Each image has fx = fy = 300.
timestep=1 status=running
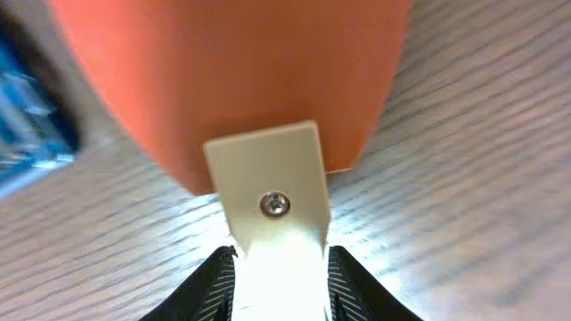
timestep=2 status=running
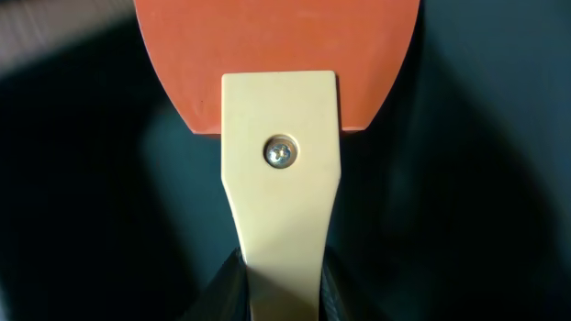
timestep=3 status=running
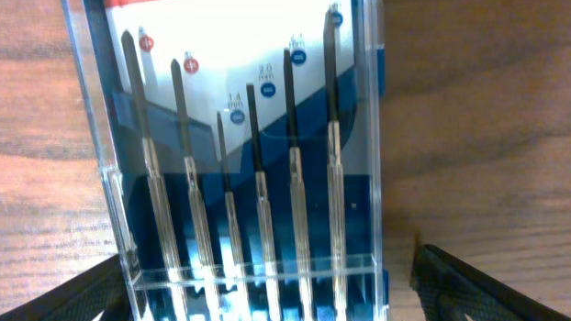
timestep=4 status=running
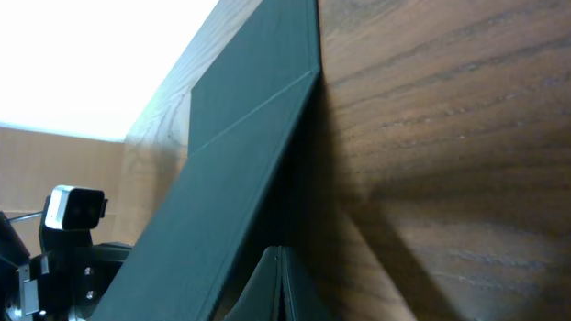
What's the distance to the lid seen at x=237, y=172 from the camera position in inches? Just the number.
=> 6.1
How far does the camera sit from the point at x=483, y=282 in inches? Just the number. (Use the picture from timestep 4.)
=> 3.0
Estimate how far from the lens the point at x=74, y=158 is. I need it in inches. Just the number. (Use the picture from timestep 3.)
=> 3.6
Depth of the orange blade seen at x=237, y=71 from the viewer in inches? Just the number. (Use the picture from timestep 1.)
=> 3.3
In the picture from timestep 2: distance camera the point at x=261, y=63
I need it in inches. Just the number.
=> 3.2
